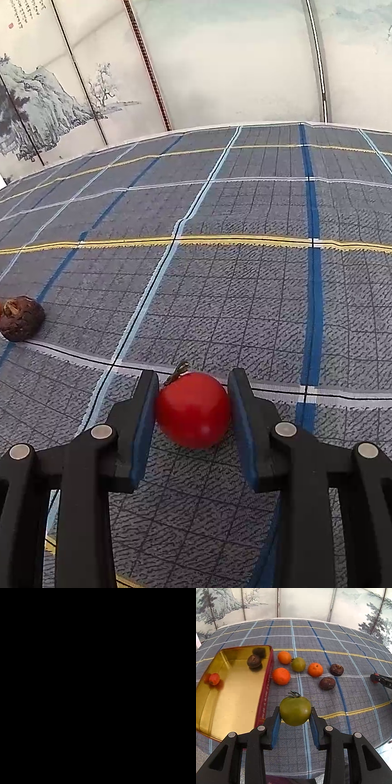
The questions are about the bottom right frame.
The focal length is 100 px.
A grasp on the green tomato at (295, 711) requires a jaw opening of about 1.4 in.
The distance from the camera to the dark brown fruit at (254, 661) is 9.3 in.
Between the gold tin at (229, 703) and the dark brown fruit at (254, 661), the distance is 4.7 in.
